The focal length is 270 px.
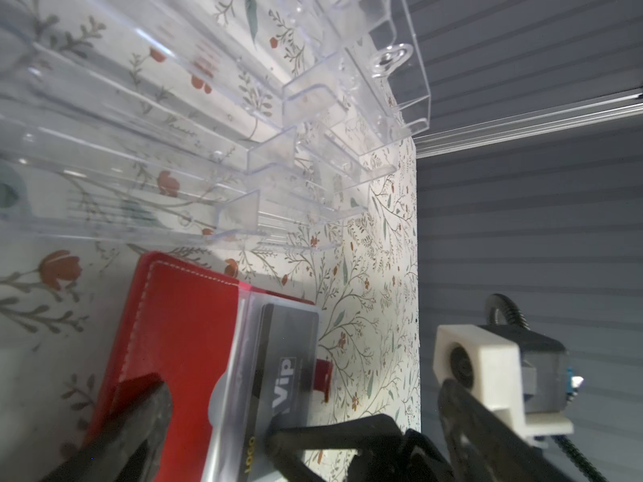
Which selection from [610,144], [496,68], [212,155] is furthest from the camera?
[610,144]

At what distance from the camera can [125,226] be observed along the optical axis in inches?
4.14

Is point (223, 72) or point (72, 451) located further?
point (223, 72)

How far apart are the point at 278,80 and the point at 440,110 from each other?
1.733 feet

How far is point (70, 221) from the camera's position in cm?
9.0

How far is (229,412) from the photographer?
0.12 m

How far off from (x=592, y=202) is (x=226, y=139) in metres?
0.71

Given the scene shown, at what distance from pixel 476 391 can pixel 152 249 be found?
14.8 cm

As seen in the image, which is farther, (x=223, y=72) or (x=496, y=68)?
(x=496, y=68)

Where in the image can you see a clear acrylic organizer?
(175,124)

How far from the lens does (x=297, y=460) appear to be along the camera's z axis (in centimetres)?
14.5

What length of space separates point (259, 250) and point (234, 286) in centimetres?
5.2

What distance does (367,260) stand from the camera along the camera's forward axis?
1.173ft

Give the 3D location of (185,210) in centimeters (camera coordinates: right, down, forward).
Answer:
(-6.8, -1.4, 12.9)

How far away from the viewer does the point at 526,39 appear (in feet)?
1.48

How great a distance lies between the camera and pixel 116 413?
0.256ft

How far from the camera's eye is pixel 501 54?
476mm

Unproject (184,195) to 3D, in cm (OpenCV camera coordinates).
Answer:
(-6.8, -2.1, 12.9)
